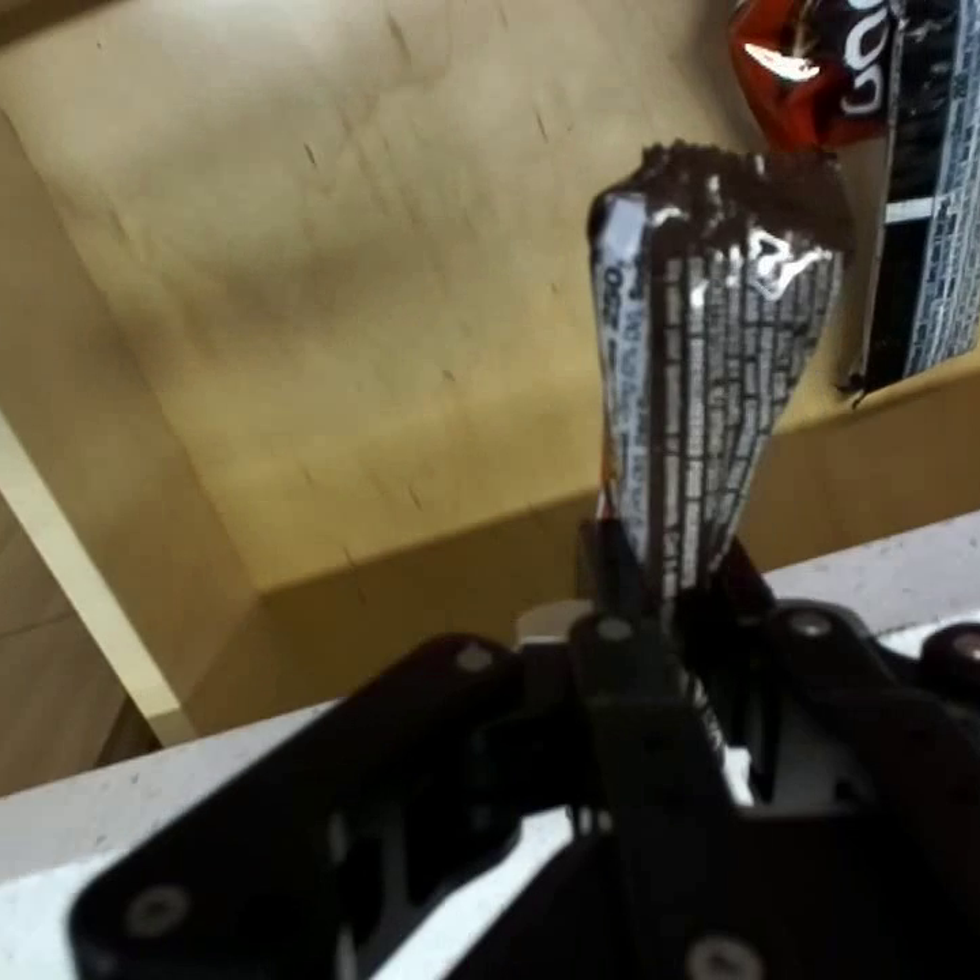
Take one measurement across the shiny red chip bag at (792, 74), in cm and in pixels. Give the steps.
Real span: about 4.0 cm
Edges: (737, 74), (888, 74)
Span in the image = 888 - 737 = 151 px
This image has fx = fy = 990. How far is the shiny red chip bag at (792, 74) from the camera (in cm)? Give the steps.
Depth = focal length * real span / span in the image = 990 * 4.0 / 151 = 26.2 cm
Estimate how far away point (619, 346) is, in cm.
13.4
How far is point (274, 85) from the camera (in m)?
0.312
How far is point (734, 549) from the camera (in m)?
0.155
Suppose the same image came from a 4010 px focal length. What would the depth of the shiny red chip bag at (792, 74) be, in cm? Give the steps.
Depth = focal length * real span / span in the image = 4010 * 4.0 / 151 = 106.2 cm
